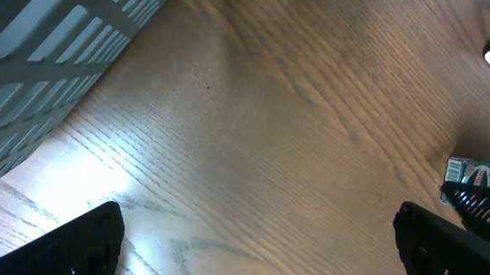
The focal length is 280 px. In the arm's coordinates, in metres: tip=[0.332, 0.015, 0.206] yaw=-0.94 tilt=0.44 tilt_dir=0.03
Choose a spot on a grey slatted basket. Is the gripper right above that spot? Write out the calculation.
Grey slatted basket: pixel (64, 11)
Spot straight below the gripper: (204, 131)
Error right in the image ~ -0.067 m
Error up in the image ~ 0.074 m
Image right, in the arm's axes = (cos(yaw), sin(yaw)) = (cos(-0.94), sin(-0.94)) = (0.590, -0.808)
Image up, in the arm's axes = (-sin(yaw), cos(yaw)) = (0.808, 0.590)
Move = error right * image right + error up * image up = -0.067 * (0.590, -0.808) + 0.074 * (0.808, 0.590) = (0.020, 0.098) m
Goal = tip + move = (0.332, 0.015) + (0.020, 0.098) = (0.352, 0.113) m
Length of the move = sqrt(0.020**2 + 0.098**2) = 0.100 m
Lined up (within 0.02 m)? 0.100 >= 0.02, so no
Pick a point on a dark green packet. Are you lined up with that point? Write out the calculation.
Dark green packet: pixel (467, 171)
Spot straight below the gripper: (204, 131)
Error right in the image ~ 0.340 m
Error up in the image ~ -0.059 m
Image right, in the arm's axes = (cos(yaw), sin(yaw)) = (cos(-0.94), sin(-0.94)) = (0.590, -0.808)
Image up, in the arm's axes = (-sin(yaw), cos(yaw)) = (0.808, 0.590)
Move = error right * image right + error up * image up = 0.340 * (0.590, -0.808) + (-0.059) * (0.808, 0.590) = (0.153, -0.310) m
Goal = tip + move = (0.332, 0.015) + (0.153, -0.310) = (0.485, -0.295) m
Length of the move = sqrt(0.153**2 + (-0.310)**2) = 0.346 m
Lined up (within 0.02 m)? 0.346 >= 0.02, so no
